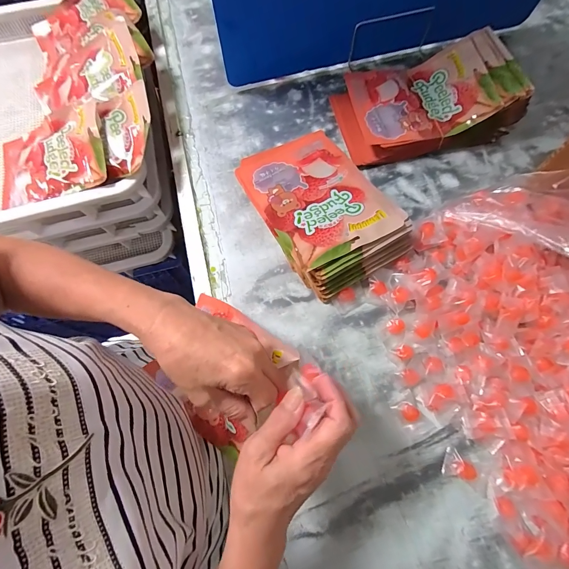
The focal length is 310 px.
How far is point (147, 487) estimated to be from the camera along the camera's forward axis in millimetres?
245

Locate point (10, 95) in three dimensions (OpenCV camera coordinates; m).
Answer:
(-0.535, -0.369, 0.612)

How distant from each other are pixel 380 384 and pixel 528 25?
77.3 centimetres

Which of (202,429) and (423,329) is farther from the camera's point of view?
(423,329)

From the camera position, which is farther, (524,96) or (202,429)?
(524,96)

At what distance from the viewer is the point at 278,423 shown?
0.252 m

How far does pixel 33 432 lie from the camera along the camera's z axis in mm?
190

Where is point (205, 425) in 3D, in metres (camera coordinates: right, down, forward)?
(-0.091, 0.163, 0.363)

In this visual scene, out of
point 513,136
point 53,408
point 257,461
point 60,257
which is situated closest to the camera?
point 53,408

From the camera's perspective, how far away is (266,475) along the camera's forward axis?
9.23 inches

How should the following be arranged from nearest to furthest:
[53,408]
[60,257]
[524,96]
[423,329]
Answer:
1. [53,408]
2. [60,257]
3. [423,329]
4. [524,96]

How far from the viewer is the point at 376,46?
0.580 m

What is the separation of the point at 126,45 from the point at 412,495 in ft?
2.545

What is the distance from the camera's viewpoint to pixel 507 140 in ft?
1.787

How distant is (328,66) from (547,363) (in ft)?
1.983

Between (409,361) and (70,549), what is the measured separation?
376 mm

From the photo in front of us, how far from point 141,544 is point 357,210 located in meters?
0.412

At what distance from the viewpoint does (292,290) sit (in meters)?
0.458

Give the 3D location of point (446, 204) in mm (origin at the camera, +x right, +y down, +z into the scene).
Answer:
(238, -118, 460)

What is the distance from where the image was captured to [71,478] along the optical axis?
0.659ft

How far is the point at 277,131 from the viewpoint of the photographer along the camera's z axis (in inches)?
22.04

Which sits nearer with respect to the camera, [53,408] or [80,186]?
[53,408]
